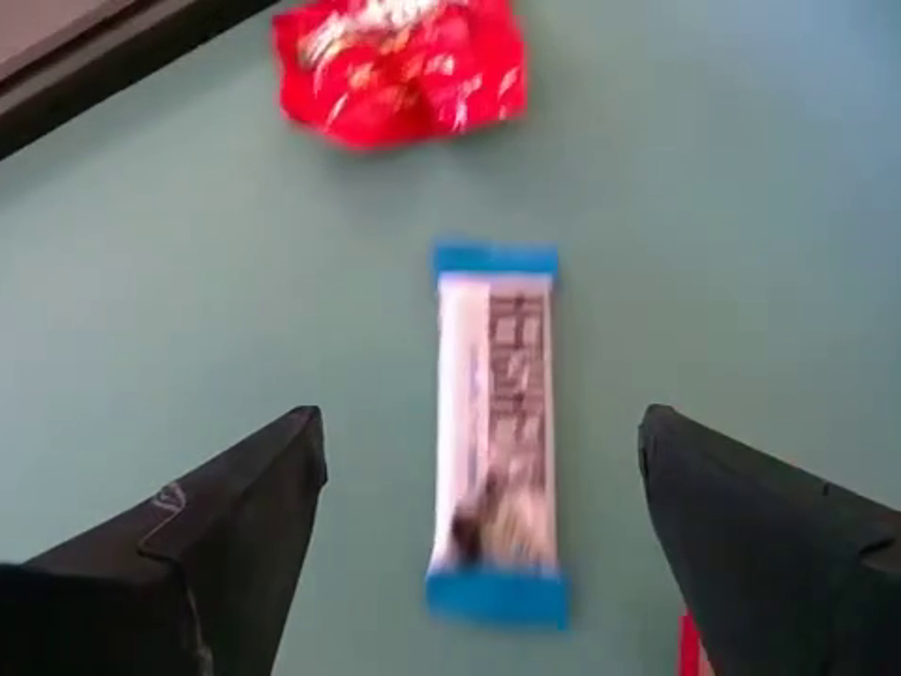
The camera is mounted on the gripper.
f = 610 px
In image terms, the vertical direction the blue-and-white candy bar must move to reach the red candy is up.
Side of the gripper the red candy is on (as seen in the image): left
